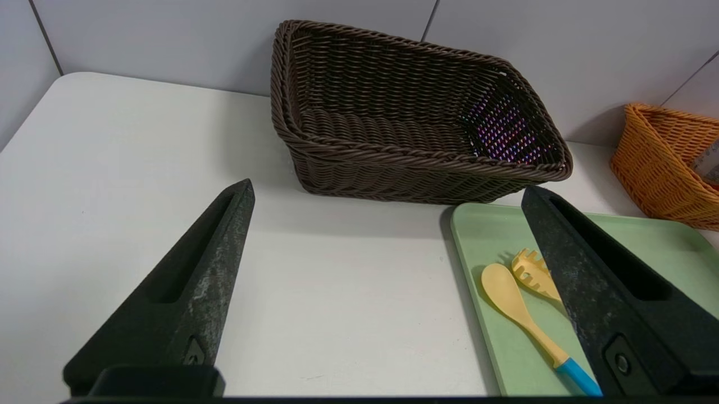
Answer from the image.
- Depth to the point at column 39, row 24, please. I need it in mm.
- 372 millimeters
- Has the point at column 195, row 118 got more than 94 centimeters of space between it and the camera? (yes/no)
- No
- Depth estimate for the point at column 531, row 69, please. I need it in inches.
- 18.6 inches
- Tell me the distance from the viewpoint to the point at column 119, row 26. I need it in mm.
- 383 millimeters
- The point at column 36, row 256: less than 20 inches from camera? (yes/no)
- Yes
